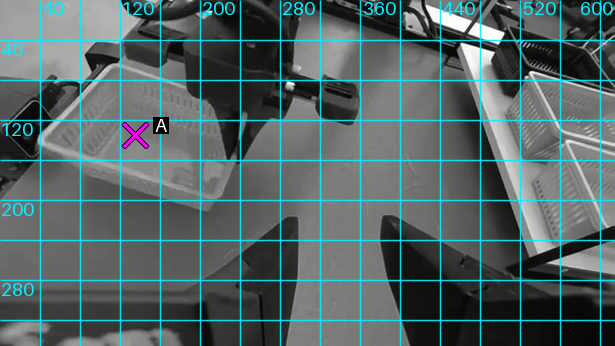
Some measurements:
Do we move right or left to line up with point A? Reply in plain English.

Pretty sure it's left.

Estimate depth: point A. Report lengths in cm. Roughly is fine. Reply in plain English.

Maybe 34 centimeters.

